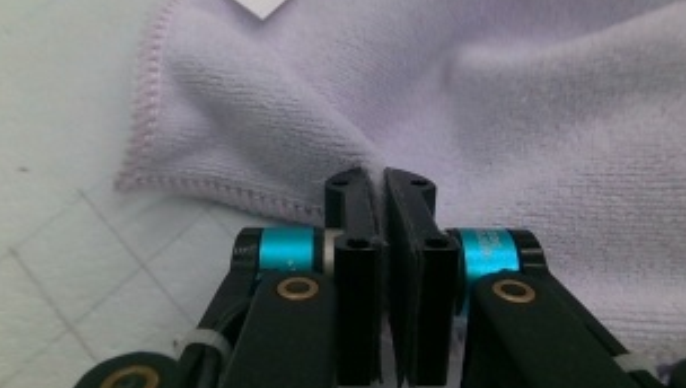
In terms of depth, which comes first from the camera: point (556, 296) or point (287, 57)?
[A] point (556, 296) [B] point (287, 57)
A
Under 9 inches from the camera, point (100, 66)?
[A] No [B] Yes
B
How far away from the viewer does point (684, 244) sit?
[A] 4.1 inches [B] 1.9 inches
A
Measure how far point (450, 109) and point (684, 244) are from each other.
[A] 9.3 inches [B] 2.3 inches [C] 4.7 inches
B
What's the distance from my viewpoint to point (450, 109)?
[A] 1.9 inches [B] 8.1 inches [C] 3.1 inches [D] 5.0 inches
D
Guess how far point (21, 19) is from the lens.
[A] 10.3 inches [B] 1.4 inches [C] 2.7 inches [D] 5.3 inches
D
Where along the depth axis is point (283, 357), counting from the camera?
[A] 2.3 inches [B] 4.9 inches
A
